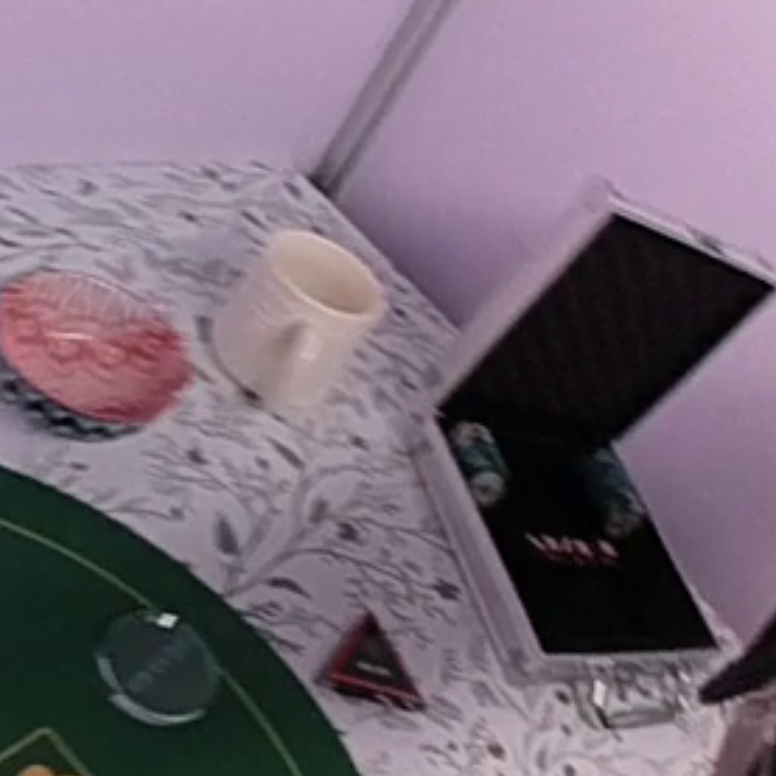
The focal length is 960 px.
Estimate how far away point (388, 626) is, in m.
0.551
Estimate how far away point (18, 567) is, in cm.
45.7
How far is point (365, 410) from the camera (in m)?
0.700
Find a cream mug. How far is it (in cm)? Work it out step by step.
Position in the image: (303, 337)
Opposite edges: (243, 280), (349, 358)
Apparent size = √((349 - 243)² + (358 - 280)²) = 132 px
Real size ≈ 8.7 cm
Distance from the camera = focal length · real size / apparent size = 960 · 8.7 / 132 = 63.3 cm
